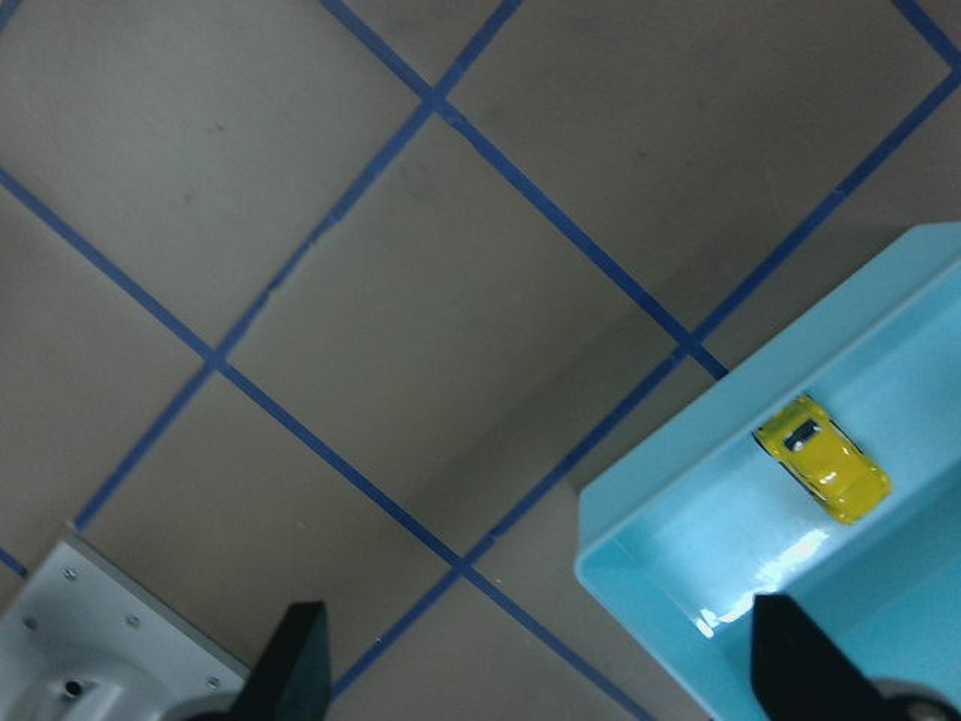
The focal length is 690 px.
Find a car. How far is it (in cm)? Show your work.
Location: (846, 481)
Opposite edges: (802, 482), (846, 438)
Size in pixels = √((846 - 802)² + (482 - 438)²) = 62 px
Real size ≈ 4.1 cm
Distance = focal length · real size / size in pixels = 690 · 4.1 / 62 = 45.6 cm
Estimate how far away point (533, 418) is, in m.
0.504
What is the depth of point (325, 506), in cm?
52.9
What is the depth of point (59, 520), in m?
0.543
